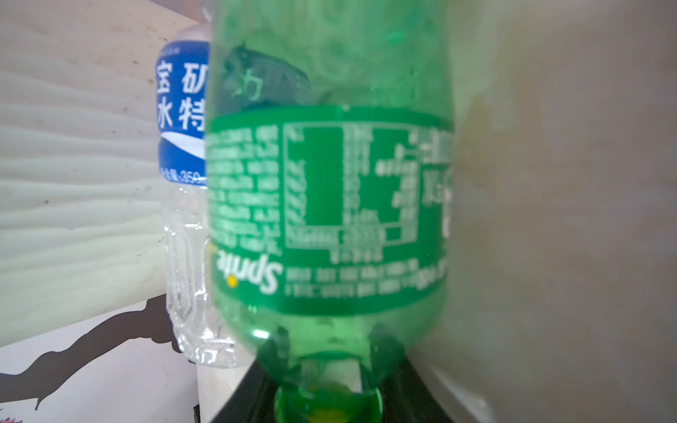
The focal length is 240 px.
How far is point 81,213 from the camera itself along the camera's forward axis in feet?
0.38

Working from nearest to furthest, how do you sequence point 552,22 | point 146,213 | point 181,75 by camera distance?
point 552,22 → point 181,75 → point 146,213

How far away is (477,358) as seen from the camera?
0.07 meters

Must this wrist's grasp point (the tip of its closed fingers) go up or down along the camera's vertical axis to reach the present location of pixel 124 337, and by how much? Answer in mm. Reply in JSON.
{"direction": "down", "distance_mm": 190}

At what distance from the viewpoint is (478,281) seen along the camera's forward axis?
0.222ft

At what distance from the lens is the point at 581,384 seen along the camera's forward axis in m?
0.05

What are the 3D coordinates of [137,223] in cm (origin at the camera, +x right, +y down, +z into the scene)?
(-10.6, 1.2, 13.2)

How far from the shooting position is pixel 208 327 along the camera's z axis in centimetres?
9.8

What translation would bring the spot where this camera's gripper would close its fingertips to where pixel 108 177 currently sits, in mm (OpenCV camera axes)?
(-108, -61, 23)

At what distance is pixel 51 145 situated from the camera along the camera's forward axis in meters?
0.10

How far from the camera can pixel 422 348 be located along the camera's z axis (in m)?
0.08

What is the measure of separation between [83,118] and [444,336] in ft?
0.57

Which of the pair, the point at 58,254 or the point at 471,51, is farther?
the point at 58,254

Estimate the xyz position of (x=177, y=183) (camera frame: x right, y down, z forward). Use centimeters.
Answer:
(-5.9, -0.6, 9.2)

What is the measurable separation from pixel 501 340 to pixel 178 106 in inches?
4.73

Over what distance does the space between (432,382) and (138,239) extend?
158 mm

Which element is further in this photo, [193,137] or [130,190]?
[130,190]

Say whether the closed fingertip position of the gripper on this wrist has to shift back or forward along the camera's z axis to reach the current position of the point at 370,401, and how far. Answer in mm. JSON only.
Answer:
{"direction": "back", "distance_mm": 32}

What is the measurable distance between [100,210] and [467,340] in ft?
0.55

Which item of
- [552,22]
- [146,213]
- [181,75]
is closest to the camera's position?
[552,22]

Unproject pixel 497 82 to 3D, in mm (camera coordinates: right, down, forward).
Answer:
(44, -29, 61)

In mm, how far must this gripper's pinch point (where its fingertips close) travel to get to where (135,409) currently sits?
615

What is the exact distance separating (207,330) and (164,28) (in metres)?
0.17

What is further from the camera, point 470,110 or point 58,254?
point 58,254

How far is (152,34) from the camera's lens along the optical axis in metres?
0.14

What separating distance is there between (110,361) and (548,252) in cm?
64.2

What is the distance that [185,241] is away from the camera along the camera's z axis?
95mm
